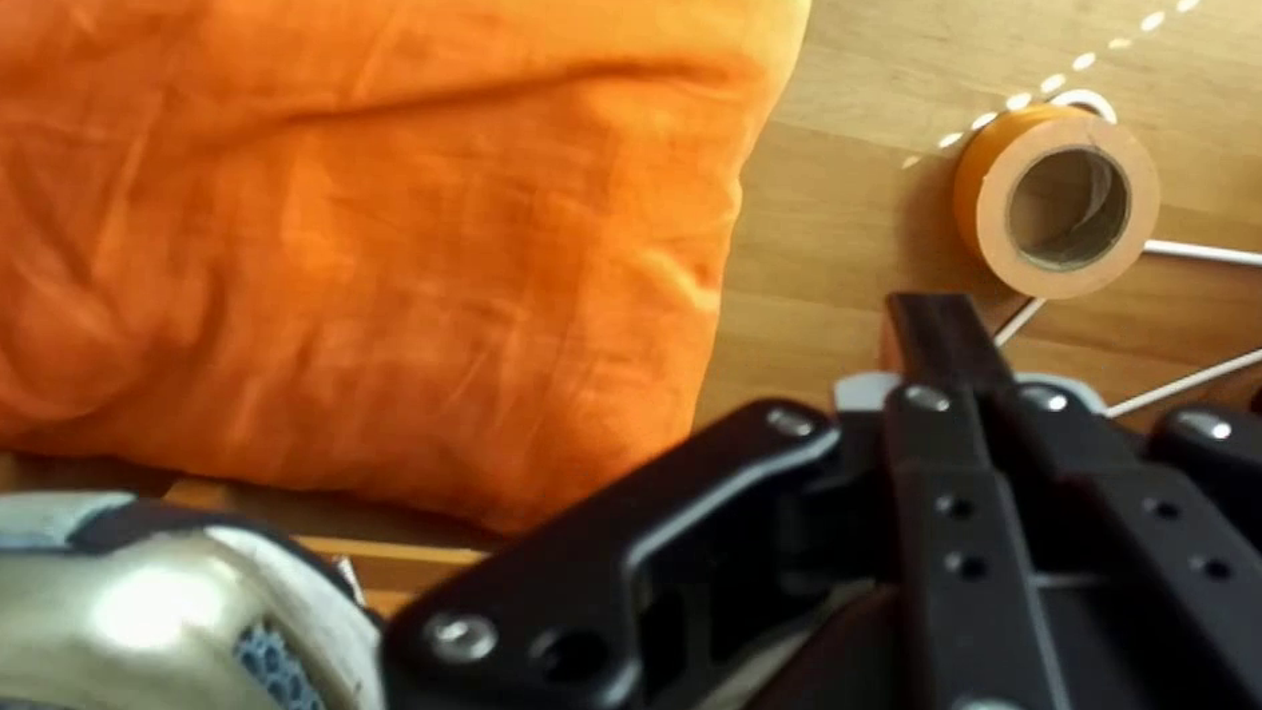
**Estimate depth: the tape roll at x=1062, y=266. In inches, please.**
24.6 inches

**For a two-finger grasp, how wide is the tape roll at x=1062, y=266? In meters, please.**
0.126 meters

